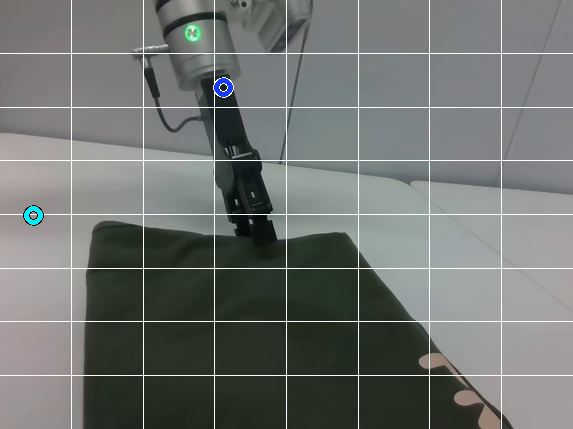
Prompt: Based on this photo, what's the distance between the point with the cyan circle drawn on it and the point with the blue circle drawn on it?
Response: 21.8 centimetres

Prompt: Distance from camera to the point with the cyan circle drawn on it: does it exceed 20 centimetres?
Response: yes

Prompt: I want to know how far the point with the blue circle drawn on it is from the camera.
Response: 49.5 centimetres

